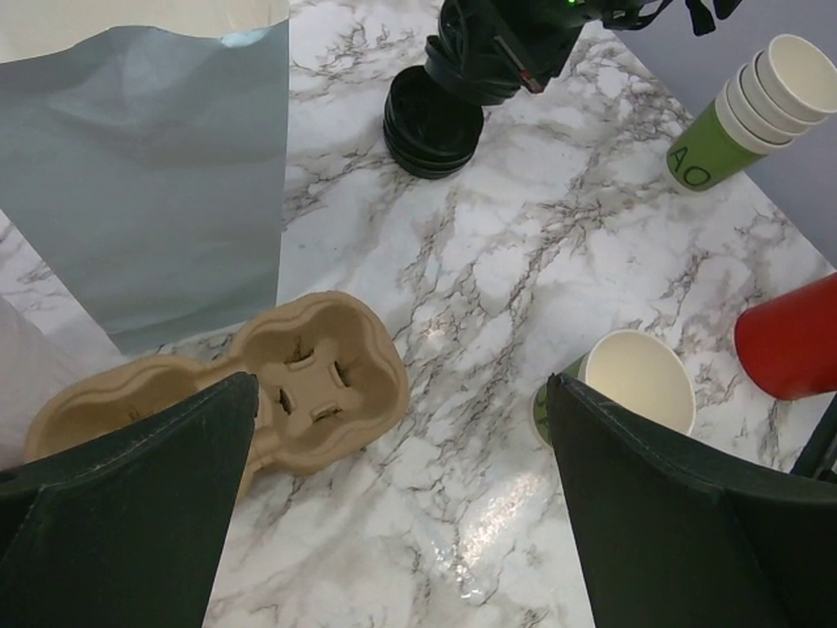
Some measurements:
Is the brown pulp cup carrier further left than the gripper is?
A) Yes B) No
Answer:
A
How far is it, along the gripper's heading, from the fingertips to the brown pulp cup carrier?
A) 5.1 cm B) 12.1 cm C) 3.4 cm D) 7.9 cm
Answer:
B
